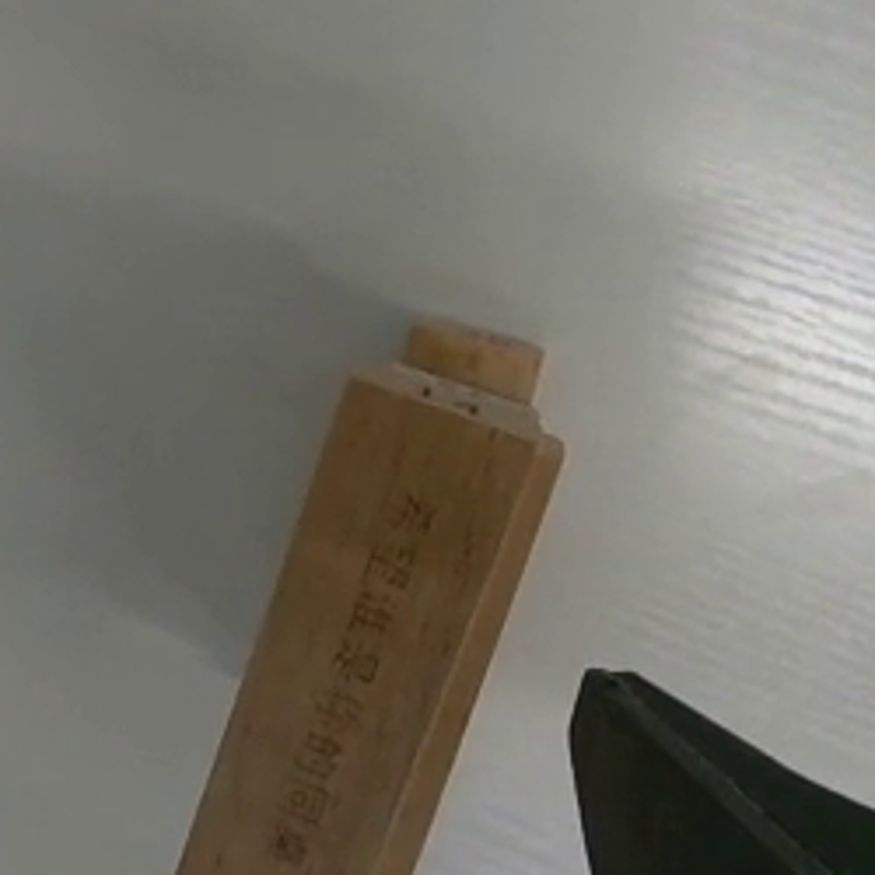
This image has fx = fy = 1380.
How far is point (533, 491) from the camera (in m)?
0.171
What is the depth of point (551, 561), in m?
0.266
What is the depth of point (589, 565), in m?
0.264
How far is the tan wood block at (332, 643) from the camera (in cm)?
16.9
